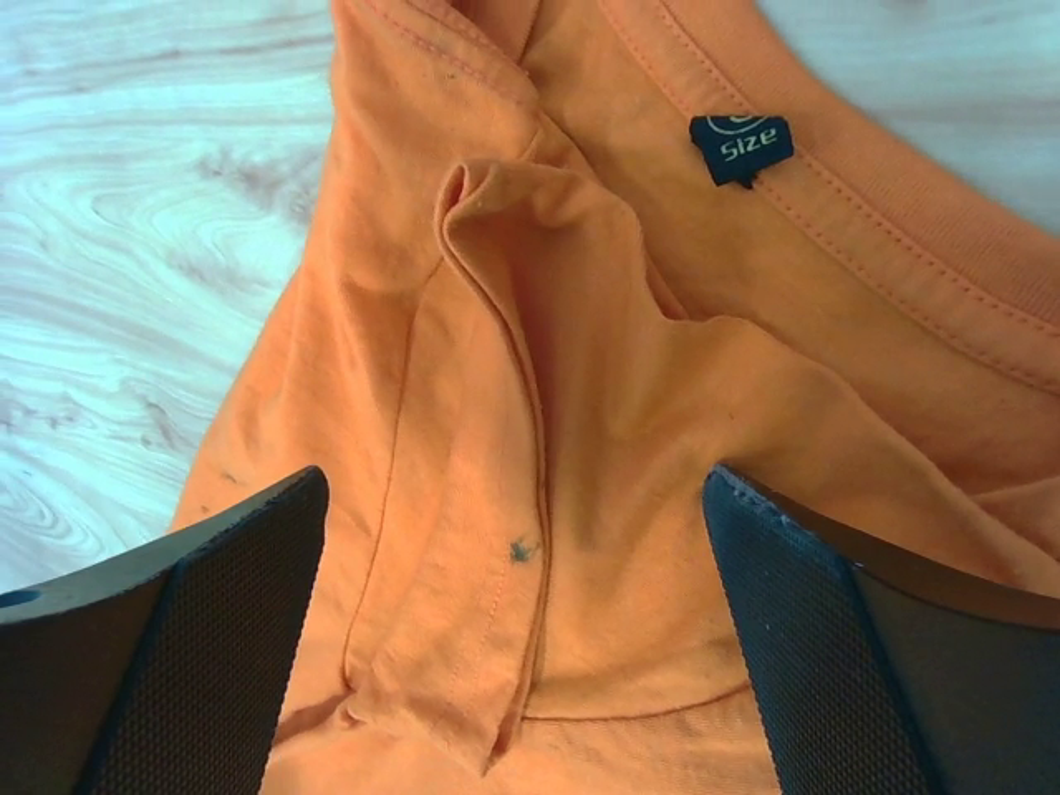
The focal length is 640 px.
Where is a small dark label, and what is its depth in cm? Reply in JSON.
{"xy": [737, 144], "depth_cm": 12.6}
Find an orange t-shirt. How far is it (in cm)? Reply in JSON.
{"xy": [532, 323], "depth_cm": 15.0}
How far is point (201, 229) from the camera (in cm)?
23.7
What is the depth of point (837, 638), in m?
0.088
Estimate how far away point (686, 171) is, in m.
0.137
